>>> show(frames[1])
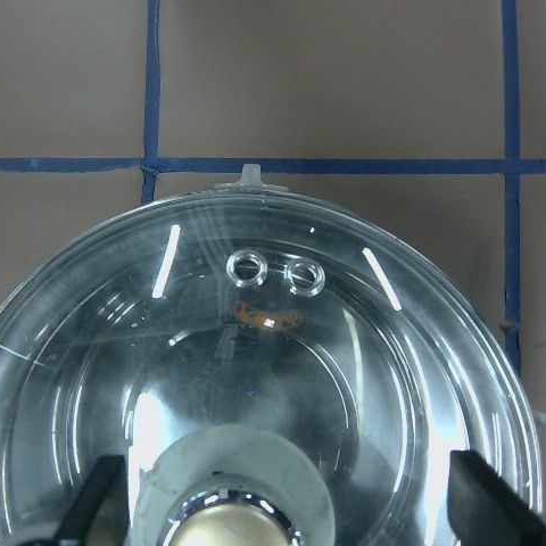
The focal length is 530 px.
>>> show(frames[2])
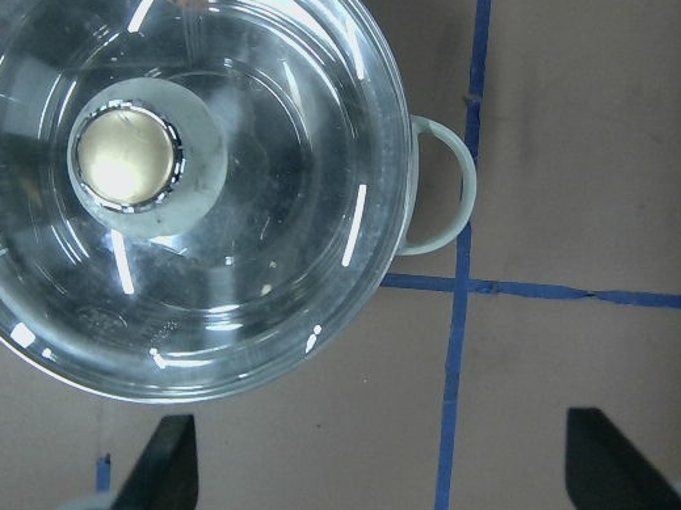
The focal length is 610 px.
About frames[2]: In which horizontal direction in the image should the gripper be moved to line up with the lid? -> Left.
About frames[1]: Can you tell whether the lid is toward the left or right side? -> Left.
